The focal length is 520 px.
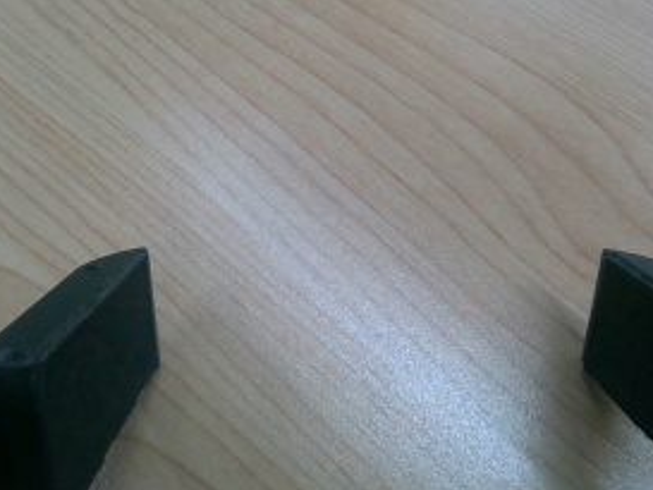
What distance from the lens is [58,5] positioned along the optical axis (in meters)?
0.149

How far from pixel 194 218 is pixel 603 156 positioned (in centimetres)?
9.7

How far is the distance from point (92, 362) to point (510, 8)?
0.467 feet

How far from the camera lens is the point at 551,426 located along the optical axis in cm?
9.5

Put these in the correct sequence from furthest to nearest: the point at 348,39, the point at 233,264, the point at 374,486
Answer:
1. the point at 348,39
2. the point at 233,264
3. the point at 374,486

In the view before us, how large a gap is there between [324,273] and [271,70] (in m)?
0.060

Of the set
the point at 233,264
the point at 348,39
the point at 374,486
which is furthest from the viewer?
the point at 348,39

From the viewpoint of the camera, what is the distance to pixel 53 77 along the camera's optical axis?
136 millimetres

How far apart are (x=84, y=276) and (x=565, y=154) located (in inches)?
4.21

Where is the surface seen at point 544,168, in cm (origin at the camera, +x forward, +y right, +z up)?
(12.1, 5.1, 1.8)

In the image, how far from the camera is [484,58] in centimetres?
13.8

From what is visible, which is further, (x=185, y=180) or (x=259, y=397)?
(x=185, y=180)

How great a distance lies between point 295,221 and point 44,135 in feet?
0.222

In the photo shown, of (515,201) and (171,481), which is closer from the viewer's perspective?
(171,481)

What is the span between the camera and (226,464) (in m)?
0.092

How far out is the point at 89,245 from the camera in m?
0.113

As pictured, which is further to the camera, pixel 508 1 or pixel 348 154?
pixel 508 1

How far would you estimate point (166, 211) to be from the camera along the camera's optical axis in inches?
4.60

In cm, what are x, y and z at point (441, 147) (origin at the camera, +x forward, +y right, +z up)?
(12.5, 2.7, 2.3)

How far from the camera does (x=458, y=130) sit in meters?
0.127

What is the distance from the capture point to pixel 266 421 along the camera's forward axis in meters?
0.096

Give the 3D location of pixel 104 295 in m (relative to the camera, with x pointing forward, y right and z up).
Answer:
(0.072, -0.031, -0.007)

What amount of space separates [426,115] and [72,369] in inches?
3.87
